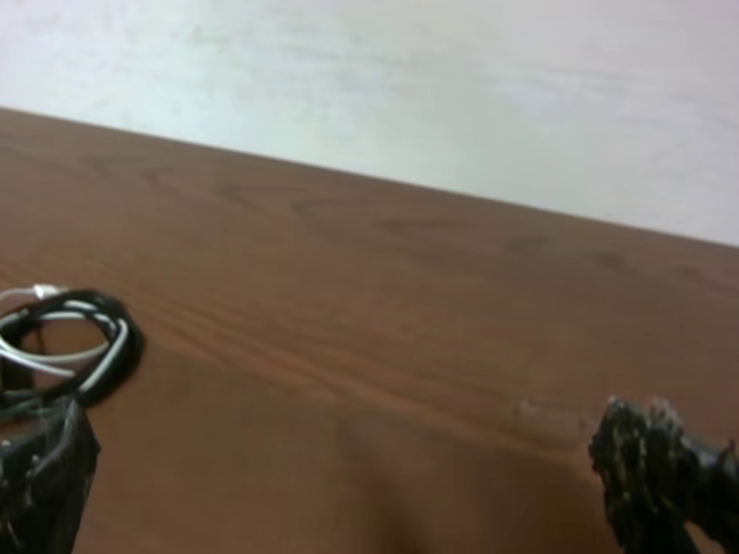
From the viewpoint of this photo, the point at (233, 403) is 34.2 cm away.
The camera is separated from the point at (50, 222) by 50.3 cm.
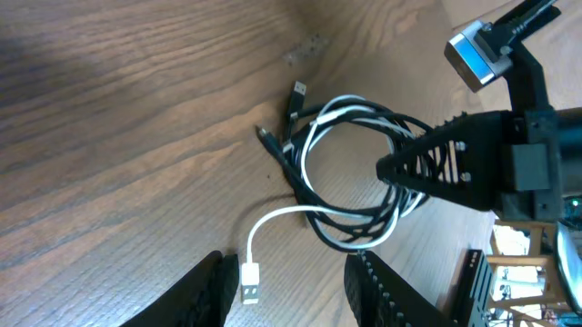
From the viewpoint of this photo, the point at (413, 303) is 6.3 cm away.
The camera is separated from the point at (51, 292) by 16.0 cm.
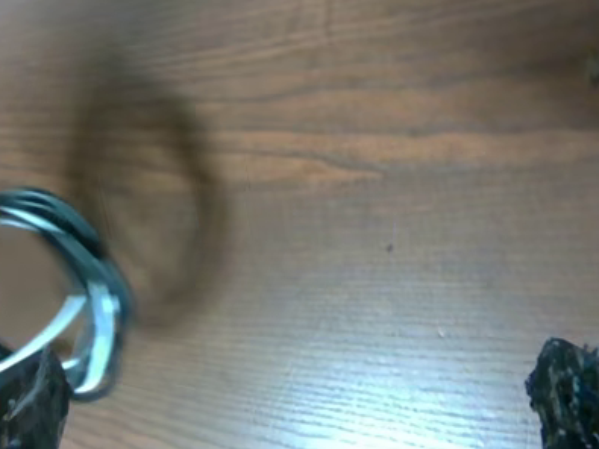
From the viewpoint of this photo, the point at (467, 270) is 24.5 cm away.
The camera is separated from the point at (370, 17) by 27.2 cm.
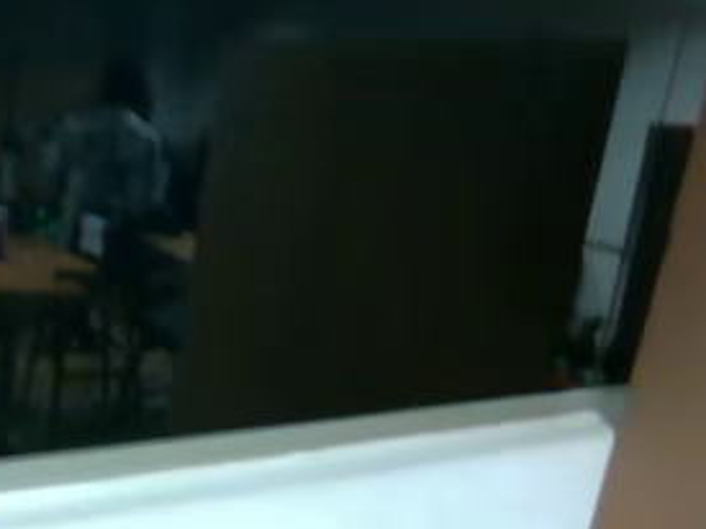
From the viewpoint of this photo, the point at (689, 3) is 98.3 cm away.
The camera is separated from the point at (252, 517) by 65.7 cm.
